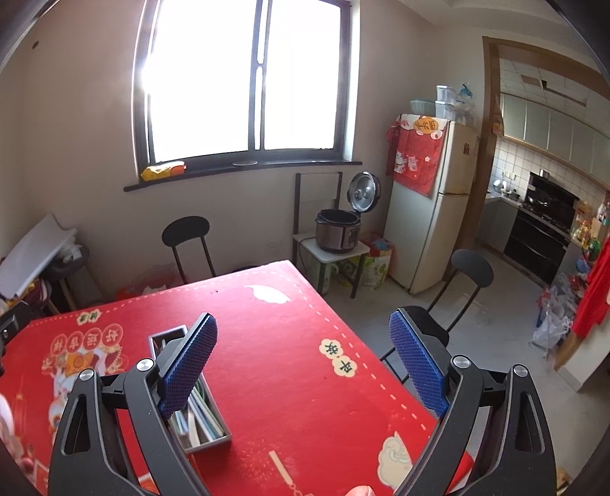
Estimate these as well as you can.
> Please tell me whether the point at column 323, row 133 or the point at column 229, row 210 is farther from the camera.
point at column 323, row 133
> What distance is the point at column 362, row 93 from the camera at in meters? Number only.
1.36
> please estimate depth for the point at column 493, row 219
In meters, please. Number only.
2.44
> Figure out whether the point at column 332, row 144 or the point at column 208, row 433 is nearer the camera.
point at column 208, row 433
> Less than 0.5 metres between the lens and the point at column 300, row 435? Return a boolean.
True
